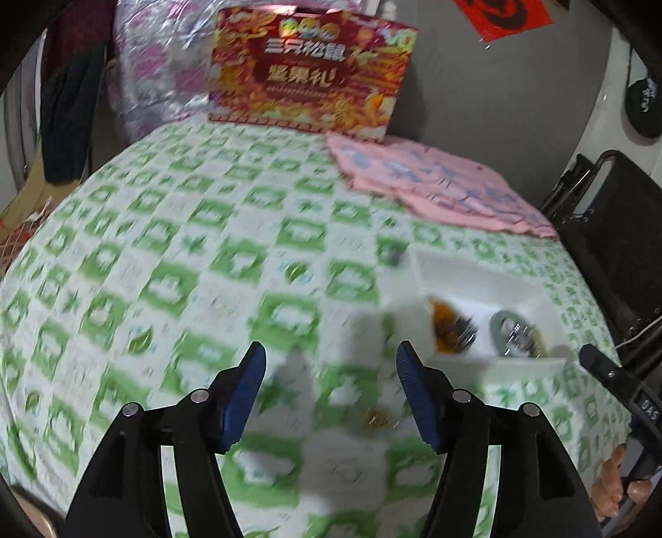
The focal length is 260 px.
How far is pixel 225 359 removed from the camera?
0.466ft

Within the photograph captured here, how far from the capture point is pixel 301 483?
0.105 m

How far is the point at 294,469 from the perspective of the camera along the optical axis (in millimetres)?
110

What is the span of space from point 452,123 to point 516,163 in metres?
0.269

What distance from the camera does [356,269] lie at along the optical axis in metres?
0.218

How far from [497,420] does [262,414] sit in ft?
0.386

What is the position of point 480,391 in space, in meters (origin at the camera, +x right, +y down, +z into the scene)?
(0.117, 0.087, 0.164)

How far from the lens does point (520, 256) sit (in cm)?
32.2

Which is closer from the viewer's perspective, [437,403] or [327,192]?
[437,403]

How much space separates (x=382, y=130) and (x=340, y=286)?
40.2 cm

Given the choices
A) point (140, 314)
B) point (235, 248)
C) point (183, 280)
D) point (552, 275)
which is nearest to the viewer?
point (140, 314)

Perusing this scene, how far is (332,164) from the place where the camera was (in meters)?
0.350

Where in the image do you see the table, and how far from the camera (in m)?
[173, 265], 0.176 m

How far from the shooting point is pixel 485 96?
480mm

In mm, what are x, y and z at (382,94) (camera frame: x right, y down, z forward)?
(94, -358, 384)

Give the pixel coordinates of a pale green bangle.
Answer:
[511,330]

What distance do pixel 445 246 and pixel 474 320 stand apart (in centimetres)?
10.2

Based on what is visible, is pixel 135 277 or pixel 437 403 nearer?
pixel 437 403

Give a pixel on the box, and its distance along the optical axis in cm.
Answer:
(475, 268), 19.9 cm

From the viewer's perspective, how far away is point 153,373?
0.395 feet
